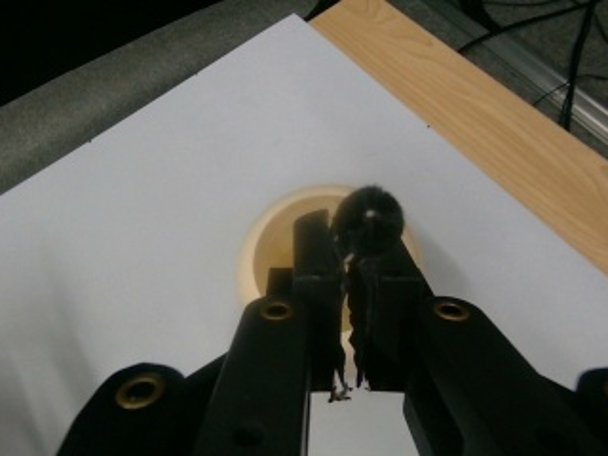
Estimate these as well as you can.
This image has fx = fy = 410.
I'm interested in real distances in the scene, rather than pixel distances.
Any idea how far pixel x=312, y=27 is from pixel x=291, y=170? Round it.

About 7 in.

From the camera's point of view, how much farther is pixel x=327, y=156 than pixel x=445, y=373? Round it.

About 12 in.

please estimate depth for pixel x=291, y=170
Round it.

About 14 in.

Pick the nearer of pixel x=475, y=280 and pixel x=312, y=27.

Pixel x=475, y=280.

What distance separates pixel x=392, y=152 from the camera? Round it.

About 14 in.

